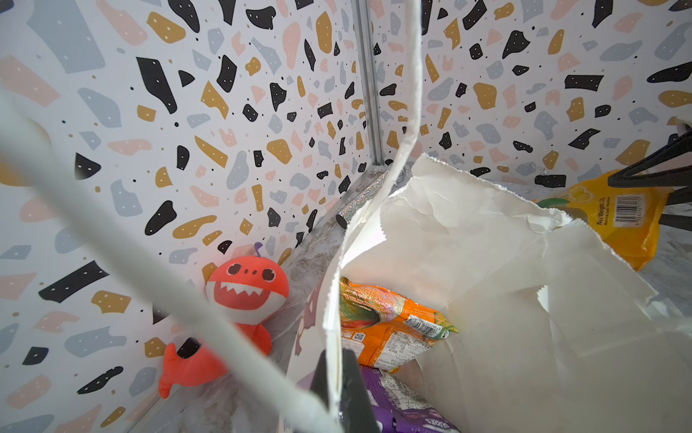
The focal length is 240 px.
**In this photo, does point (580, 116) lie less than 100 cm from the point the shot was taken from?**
yes

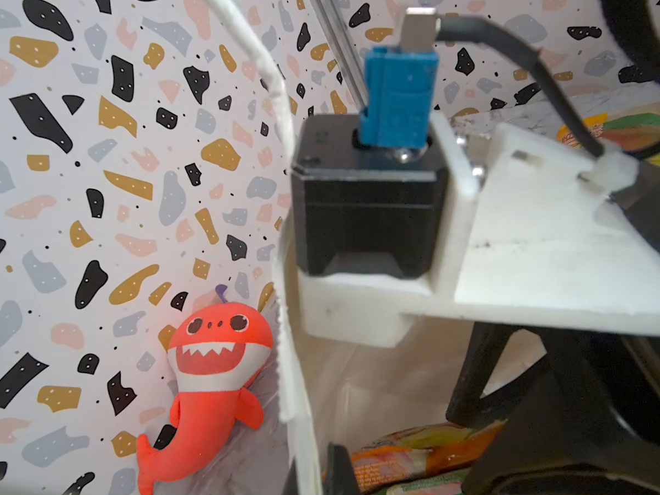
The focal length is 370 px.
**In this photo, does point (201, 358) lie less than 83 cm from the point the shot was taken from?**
yes

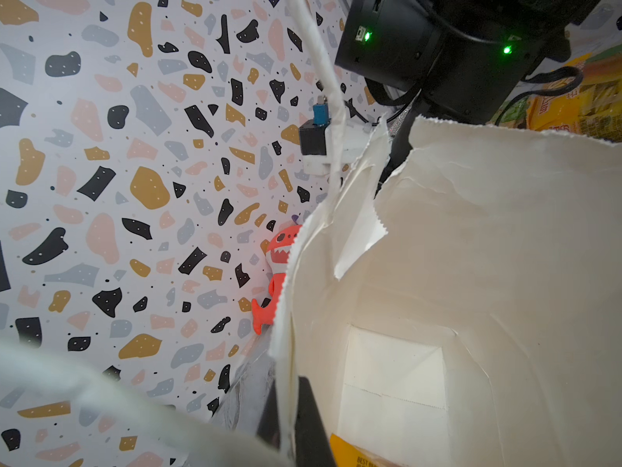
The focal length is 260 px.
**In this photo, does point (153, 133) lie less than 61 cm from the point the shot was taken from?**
yes

